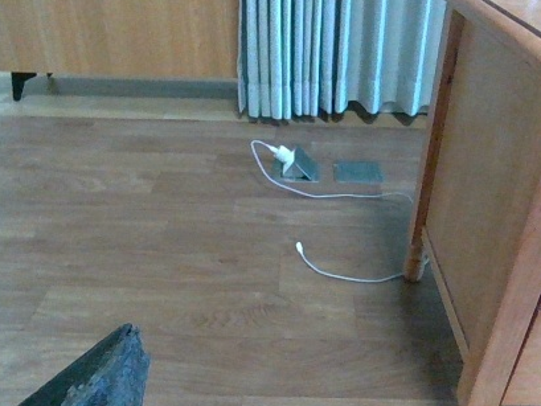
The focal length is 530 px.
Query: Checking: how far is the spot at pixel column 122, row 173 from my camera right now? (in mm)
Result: 1288 mm
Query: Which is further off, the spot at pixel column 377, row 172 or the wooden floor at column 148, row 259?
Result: the spot at pixel column 377, row 172
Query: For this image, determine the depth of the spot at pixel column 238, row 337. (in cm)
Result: 83.8 cm
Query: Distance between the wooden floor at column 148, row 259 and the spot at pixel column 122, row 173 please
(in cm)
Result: 35.1 cm
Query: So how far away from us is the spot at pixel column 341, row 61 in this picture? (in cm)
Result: 147.9 cm
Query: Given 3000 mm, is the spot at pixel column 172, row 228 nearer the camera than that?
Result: yes
